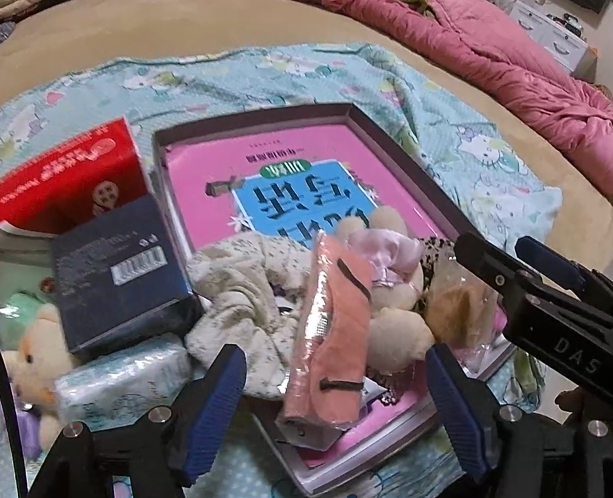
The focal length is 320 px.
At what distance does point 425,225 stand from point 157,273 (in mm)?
232

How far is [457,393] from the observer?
80 mm

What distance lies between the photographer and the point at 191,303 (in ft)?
0.500

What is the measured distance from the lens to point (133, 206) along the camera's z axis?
0.168m

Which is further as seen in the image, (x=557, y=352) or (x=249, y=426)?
(x=249, y=426)

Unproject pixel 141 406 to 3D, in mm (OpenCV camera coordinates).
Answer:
(-83, 75, 131)

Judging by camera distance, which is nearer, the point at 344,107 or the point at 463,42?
the point at 344,107

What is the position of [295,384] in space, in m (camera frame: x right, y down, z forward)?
(-0.005, 0.056, 0.126)

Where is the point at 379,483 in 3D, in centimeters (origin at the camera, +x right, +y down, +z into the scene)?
(4.0, 13.8, 15.0)

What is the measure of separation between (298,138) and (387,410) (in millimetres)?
268

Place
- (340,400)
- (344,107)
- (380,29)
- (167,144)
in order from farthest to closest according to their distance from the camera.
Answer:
(380,29) → (344,107) → (167,144) → (340,400)

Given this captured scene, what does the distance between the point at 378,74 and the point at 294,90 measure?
185 mm

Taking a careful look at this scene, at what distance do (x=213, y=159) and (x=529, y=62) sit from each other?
81.9 cm

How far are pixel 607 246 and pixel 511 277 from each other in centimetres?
47.0

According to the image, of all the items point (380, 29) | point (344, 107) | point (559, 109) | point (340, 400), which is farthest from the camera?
point (380, 29)

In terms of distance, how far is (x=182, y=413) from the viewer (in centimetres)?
7.6

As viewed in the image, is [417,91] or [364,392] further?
[417,91]

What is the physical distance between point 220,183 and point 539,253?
0.258 meters

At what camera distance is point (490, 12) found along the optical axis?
0.710 meters

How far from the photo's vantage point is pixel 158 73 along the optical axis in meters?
0.390

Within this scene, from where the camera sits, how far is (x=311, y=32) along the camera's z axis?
60.3 cm

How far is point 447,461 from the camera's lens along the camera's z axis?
164mm

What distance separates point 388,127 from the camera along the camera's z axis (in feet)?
1.212
